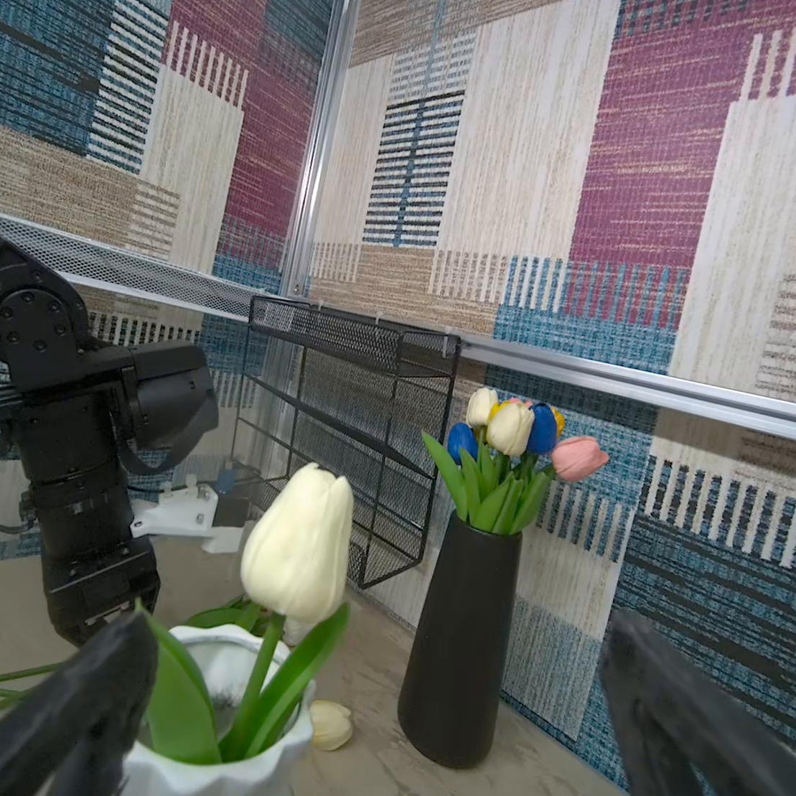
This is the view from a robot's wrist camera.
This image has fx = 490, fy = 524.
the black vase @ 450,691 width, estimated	9 centimeters
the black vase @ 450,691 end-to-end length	21 centimeters
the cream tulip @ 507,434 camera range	42 centimeters
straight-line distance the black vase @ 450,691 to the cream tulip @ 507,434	24 centimeters
